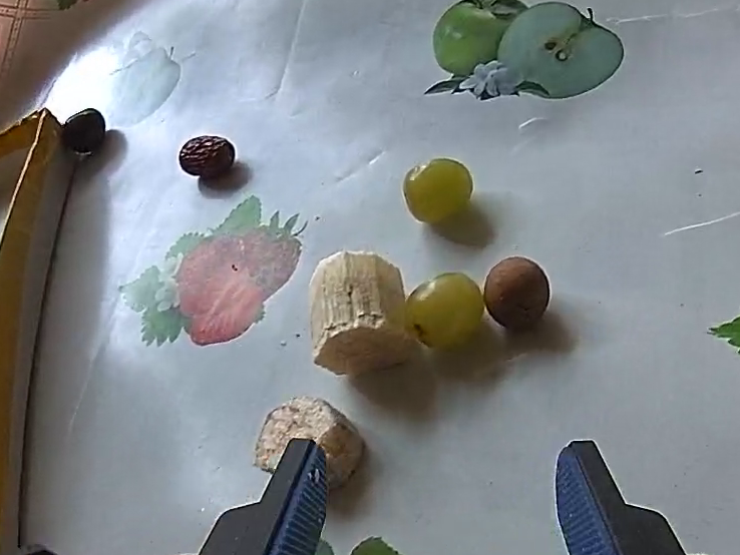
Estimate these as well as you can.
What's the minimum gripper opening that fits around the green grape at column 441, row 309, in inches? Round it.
1
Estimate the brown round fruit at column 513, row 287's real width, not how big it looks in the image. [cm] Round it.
2
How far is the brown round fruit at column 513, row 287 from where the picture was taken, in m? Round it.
0.19
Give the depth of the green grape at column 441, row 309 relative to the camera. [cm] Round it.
19
